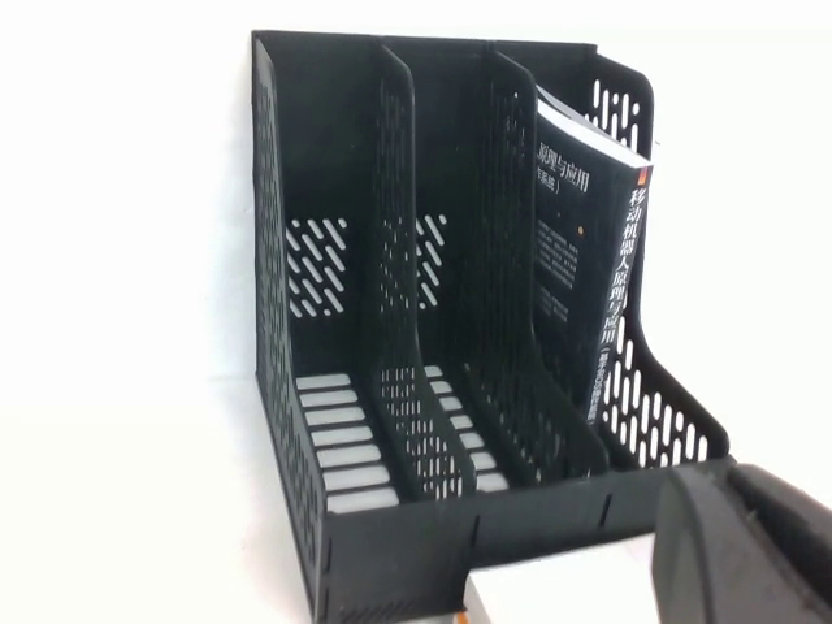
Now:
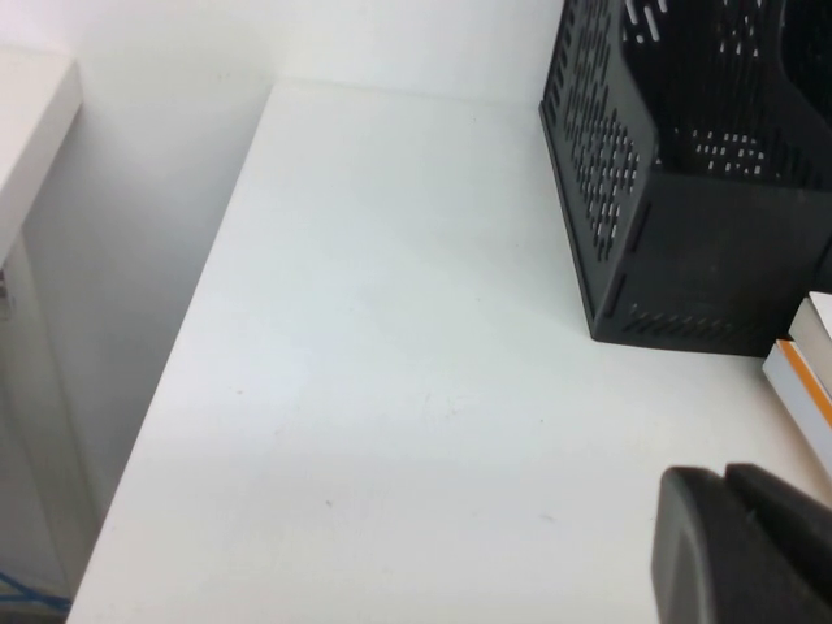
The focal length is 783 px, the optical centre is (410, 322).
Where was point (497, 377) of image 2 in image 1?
out of view
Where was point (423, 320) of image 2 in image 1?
out of view
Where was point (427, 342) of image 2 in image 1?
out of view
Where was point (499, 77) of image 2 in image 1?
[214, 358]
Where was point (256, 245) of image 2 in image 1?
out of view
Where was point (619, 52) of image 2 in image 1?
[293, 385]
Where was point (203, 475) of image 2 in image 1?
out of view
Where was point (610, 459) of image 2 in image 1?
out of view
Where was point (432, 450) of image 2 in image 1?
out of view
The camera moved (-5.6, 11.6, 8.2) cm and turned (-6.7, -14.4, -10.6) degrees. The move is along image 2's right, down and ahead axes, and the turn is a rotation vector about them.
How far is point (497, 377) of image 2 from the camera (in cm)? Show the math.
Match in image 1: out of view, so can't triangulate
Estimated depth ≈ 36.0 cm
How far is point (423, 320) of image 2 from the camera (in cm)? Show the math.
Match in image 1: out of view, so can't triangulate
Estimated depth ≈ 38.4 cm
